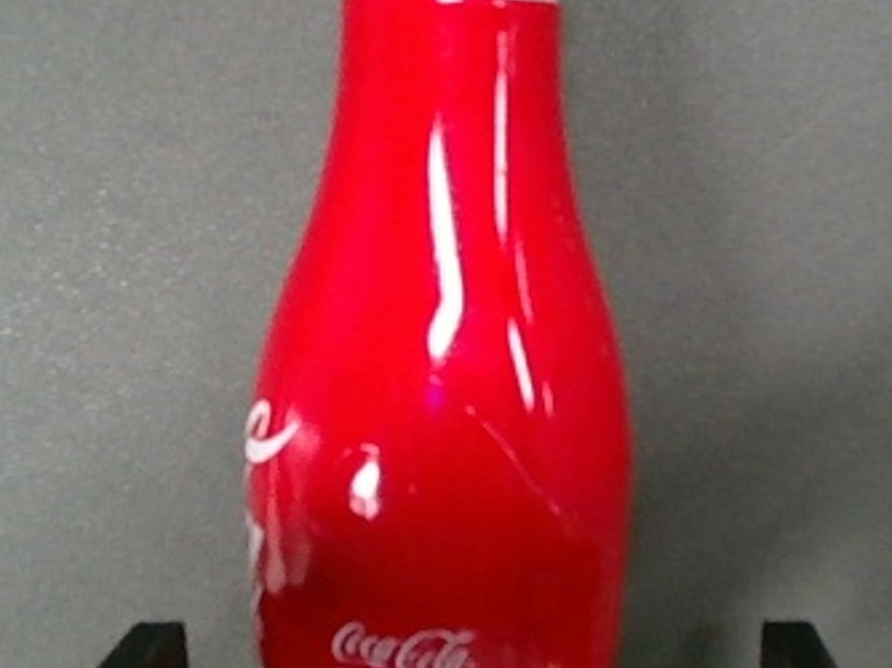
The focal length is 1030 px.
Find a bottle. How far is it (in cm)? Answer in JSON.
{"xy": [439, 506], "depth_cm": 11.4}
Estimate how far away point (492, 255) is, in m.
0.118
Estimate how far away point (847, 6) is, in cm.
14.7
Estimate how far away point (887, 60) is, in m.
0.148
